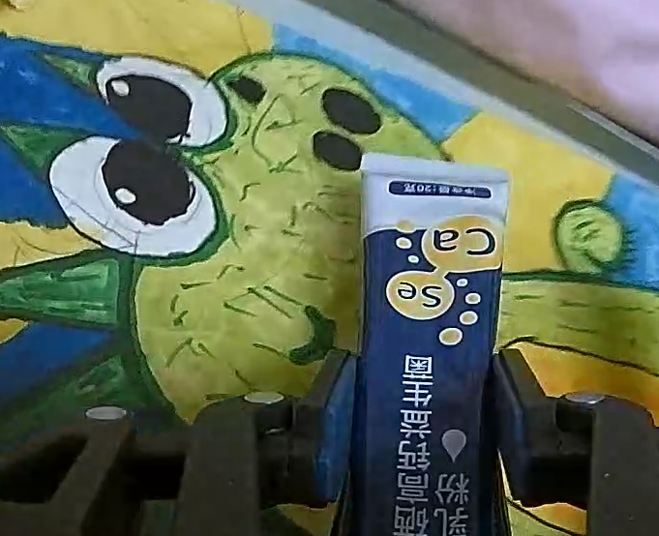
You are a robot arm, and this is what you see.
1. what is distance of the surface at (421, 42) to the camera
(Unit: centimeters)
That's 27.3 cm.
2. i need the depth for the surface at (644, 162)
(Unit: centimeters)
I'd say 28.4 cm.
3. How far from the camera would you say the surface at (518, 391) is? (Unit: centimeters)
Approximately 12.1 cm.
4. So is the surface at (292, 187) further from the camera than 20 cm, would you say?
Yes.
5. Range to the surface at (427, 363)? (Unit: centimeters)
It's about 14.0 cm away.
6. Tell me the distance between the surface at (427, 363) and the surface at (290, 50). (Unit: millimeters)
Somewhere around 174 mm.
